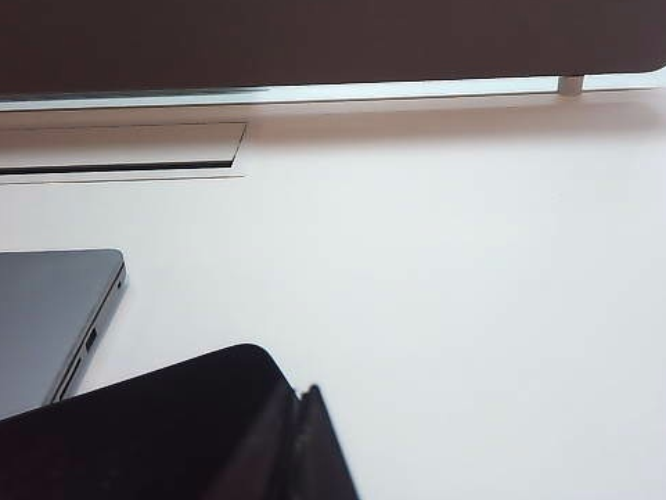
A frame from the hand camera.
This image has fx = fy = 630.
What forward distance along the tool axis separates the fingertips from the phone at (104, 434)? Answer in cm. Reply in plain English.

Ignoring sideways offset, the phone at (104, 434) is ahead of the fingertips along the gripper's pointing direction by 9.8 centimetres.

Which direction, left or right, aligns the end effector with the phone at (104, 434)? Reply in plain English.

Relative to my fingers, the phone at (104, 434) is on my left.

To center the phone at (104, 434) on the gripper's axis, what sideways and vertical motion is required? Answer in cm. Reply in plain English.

The in-plane displacement from the gripper axis to the phone at (104, 434) amounts to 9.6 centimetres to the left and 14.4 centimetres down.

